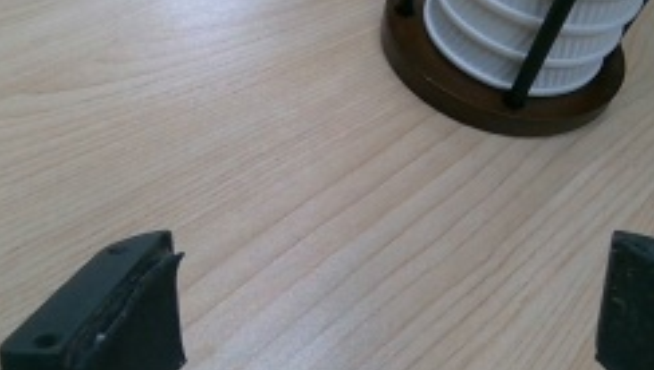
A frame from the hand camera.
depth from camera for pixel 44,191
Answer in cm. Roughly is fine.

roughly 19 centimetres

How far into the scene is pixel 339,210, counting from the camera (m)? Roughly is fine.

roughly 0.20 metres

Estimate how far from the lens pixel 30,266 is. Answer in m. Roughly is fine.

roughly 0.17 metres

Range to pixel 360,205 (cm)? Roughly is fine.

roughly 21 centimetres

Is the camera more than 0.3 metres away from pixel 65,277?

no

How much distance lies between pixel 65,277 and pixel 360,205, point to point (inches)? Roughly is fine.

roughly 4 inches

